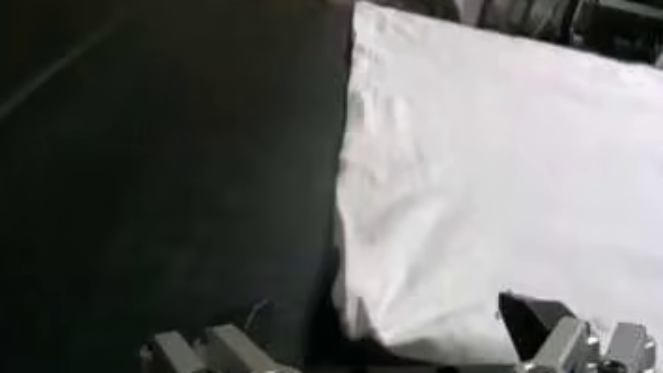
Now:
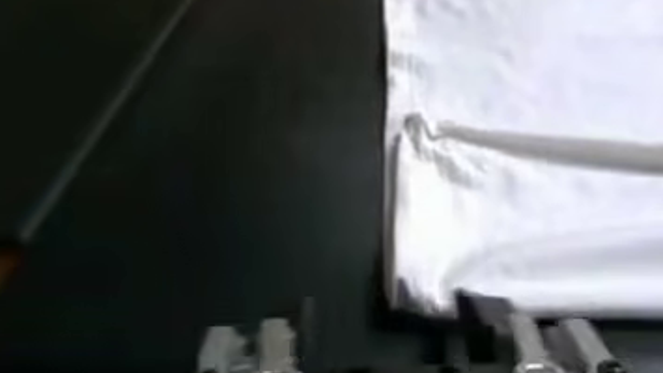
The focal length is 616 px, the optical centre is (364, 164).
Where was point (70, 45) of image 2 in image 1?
out of view
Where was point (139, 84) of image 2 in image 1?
out of view
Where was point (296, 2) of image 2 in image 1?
[205, 81]
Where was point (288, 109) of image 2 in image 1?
[167, 216]
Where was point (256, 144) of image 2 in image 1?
[112, 260]
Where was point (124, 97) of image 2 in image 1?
out of view
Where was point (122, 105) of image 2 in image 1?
out of view
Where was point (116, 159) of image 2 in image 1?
out of view
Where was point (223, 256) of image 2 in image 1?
out of view
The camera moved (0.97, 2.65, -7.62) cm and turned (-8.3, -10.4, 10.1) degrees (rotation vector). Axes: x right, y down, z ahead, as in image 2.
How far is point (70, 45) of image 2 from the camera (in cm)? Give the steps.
Match in image 1: out of view, so can't triangulate
Estimated depth ≈ 45.4 cm
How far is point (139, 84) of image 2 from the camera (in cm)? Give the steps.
Match in image 1: out of view, so can't triangulate
Estimated depth ≈ 40.5 cm
